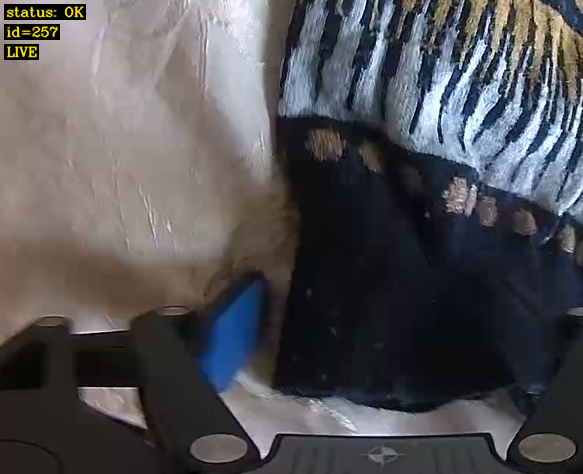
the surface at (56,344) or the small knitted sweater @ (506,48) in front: The surface at (56,344)
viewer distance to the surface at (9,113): 126 mm
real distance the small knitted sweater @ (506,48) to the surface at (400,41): 45 mm
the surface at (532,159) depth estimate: 193 mm
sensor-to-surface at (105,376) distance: 95 mm
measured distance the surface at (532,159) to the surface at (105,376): 166 mm
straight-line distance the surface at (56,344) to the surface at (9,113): 66 mm
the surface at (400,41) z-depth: 165 mm
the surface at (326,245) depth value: 156 mm
